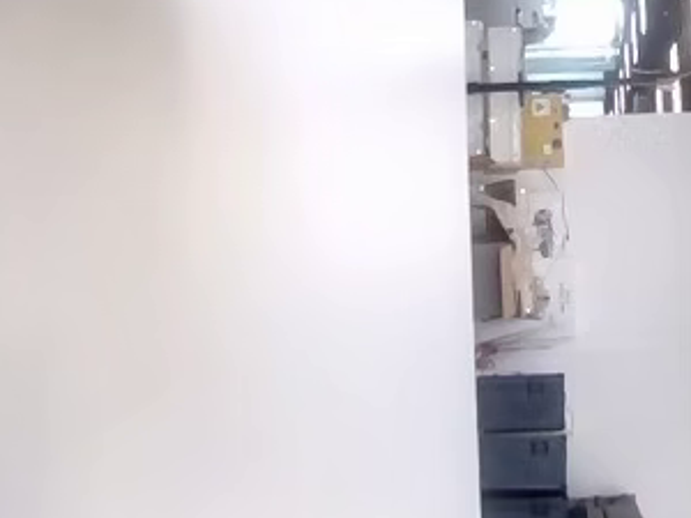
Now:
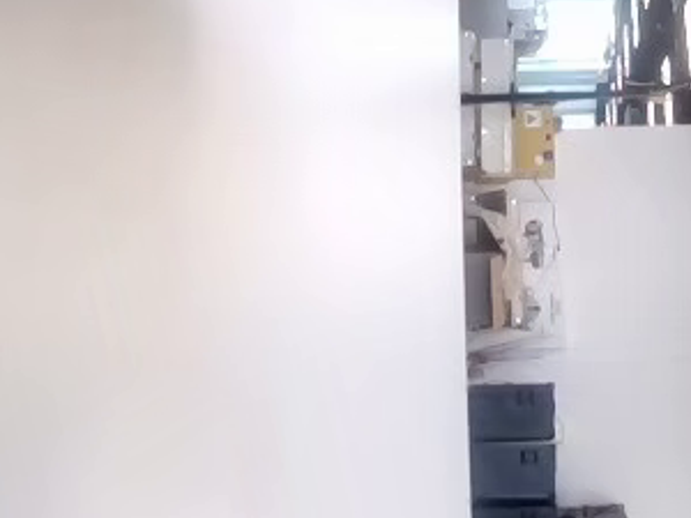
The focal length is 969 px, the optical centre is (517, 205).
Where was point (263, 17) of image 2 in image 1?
[267, 29]
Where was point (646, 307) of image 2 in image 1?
[655, 296]
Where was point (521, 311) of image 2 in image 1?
[531, 301]
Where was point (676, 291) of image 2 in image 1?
[685, 280]
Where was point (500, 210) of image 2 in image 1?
[510, 200]
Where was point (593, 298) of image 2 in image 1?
[602, 287]
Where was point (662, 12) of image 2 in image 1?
out of view
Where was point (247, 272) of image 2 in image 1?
[254, 280]
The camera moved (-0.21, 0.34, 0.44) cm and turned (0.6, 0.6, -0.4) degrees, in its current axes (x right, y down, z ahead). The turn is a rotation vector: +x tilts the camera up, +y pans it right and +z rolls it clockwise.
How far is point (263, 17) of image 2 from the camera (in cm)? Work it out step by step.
In image 1: (267, 29)
Lens distortion: too large to triangulate
Estimated depth: about 18.6 cm
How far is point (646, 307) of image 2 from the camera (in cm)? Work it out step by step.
In image 1: (655, 296)
Lens distortion: small
Corrected for the turn = (655, 296) rotated by (-0.6, -0.6, 0.4) degrees = (644, 307)
Disparity in x = 644 - 646 = -2 px, too small to triangulate
Estimated depth: about 443.2 cm
